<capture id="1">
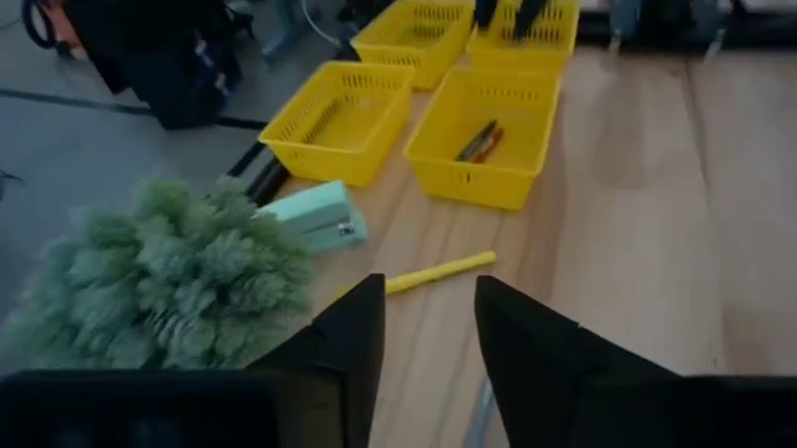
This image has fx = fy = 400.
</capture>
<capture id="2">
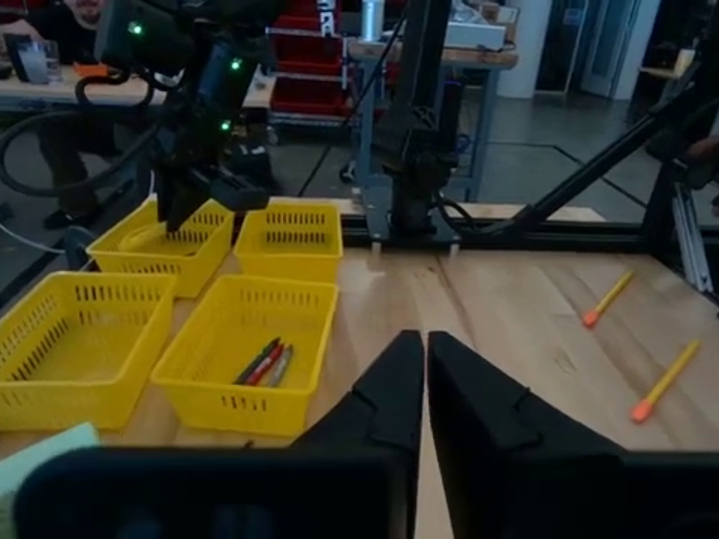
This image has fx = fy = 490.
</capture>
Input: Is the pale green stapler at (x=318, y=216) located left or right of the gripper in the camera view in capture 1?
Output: left
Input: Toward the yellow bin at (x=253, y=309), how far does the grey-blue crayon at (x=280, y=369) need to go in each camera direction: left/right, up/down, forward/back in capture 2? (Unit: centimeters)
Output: left by 3.6, up by 4.9, forward by 4.6
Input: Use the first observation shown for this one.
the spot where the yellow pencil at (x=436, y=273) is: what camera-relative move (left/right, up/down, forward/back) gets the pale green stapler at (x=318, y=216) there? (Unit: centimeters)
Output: right by 9.5, down by 4.5, back by 0.9
